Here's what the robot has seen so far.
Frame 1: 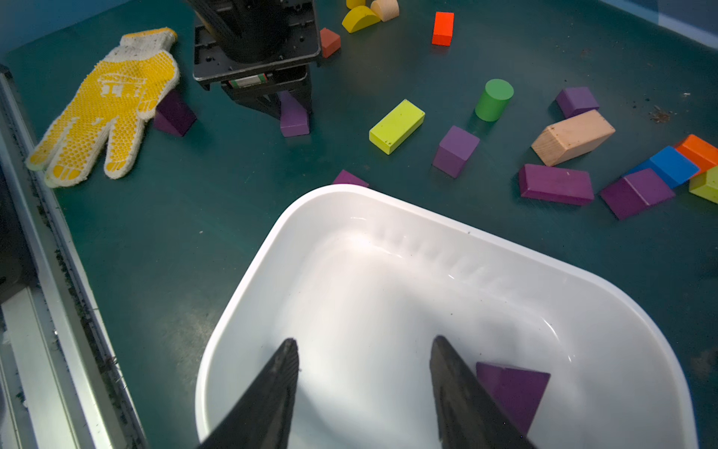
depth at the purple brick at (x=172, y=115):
0.28 meters
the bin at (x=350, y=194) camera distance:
0.19 meters
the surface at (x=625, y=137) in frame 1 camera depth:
0.29 meters
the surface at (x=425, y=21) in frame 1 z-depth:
0.39 meters
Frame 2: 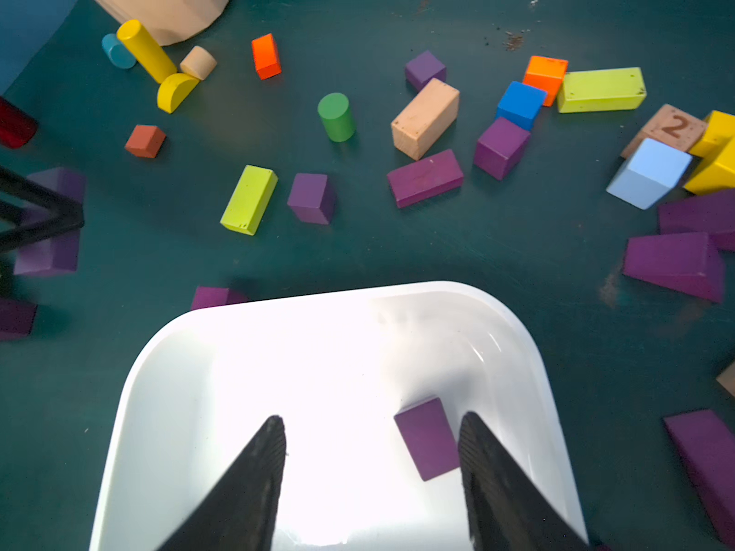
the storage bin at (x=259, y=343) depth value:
0.25 meters
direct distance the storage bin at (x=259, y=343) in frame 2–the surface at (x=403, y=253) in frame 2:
0.14 meters
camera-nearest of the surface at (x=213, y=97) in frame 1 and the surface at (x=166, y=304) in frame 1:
the surface at (x=166, y=304) in frame 1
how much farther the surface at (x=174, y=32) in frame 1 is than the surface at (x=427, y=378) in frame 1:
0.18 meters
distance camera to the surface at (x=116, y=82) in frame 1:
0.33 meters
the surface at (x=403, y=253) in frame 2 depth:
0.26 meters
